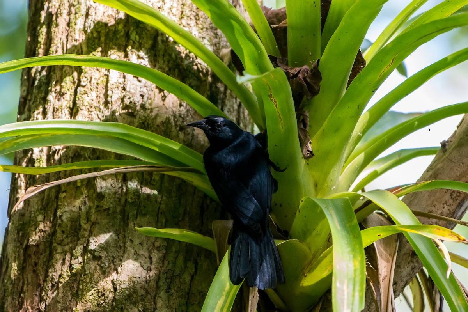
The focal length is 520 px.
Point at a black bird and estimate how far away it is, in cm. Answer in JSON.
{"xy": [244, 199], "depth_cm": 64.8}
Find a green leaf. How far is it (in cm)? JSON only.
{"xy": [284, 145], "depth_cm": 58.2}
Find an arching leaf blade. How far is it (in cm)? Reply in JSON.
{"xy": [391, 163], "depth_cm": 72.0}
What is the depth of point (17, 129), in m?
0.572
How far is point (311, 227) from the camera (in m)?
0.590
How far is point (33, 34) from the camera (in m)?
0.767
